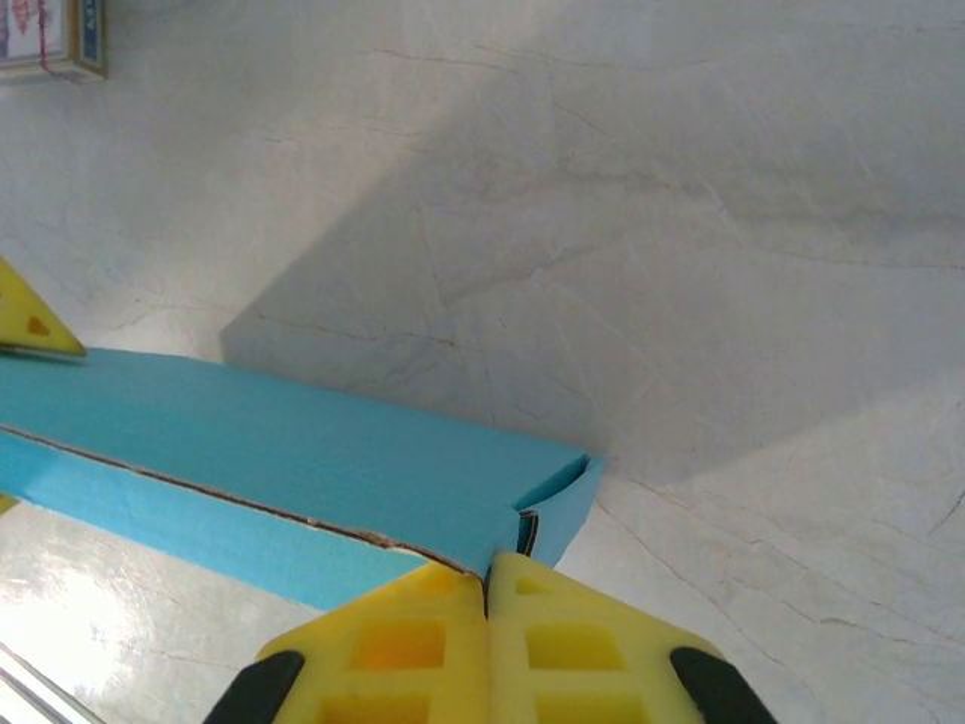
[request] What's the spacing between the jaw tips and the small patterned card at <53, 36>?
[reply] Distance is 336 millimetres.
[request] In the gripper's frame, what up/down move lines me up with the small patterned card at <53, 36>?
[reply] You'd move 89 millimetres up.
